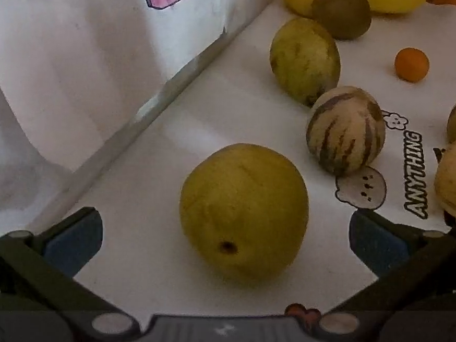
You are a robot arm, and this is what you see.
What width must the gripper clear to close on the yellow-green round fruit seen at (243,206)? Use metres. 0.050 m
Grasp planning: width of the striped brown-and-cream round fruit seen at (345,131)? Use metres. 0.047 m
